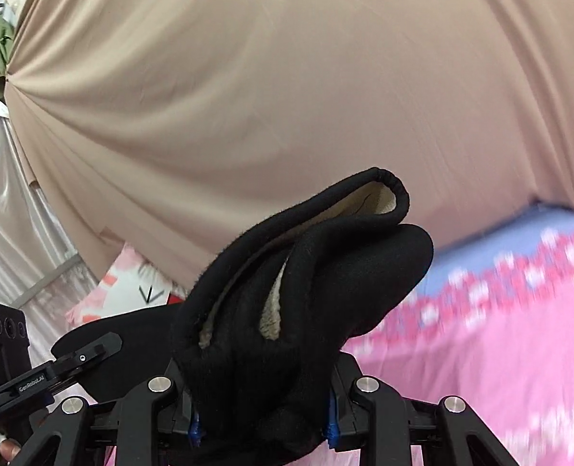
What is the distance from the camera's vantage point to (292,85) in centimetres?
37.7

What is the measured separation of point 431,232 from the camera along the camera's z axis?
45.8 cm

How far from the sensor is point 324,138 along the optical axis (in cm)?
41.0

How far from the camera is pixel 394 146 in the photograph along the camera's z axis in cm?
38.9

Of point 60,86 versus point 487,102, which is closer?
point 487,102

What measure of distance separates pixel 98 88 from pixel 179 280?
0.593 meters

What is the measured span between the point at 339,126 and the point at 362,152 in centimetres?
5.0

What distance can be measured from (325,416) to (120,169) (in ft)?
2.198

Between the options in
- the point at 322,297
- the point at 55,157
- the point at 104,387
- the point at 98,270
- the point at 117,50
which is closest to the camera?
the point at 322,297

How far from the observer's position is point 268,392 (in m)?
0.075

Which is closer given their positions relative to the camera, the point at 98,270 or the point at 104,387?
the point at 104,387

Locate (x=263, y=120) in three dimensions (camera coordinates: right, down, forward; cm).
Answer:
(-3.3, -16.7, 41.6)

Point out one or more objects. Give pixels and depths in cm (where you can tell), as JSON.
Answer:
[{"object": "white cat pillow", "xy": [132, 287], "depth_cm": 81.9}, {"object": "elastic waistband", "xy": [382, 186]}]

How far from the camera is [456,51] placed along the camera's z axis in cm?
29.4

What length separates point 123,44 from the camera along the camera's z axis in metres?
0.388

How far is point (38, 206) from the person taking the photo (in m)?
0.759

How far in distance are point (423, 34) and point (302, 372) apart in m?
0.415

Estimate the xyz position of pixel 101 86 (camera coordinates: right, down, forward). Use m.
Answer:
(-0.352, -0.296, 0.442)
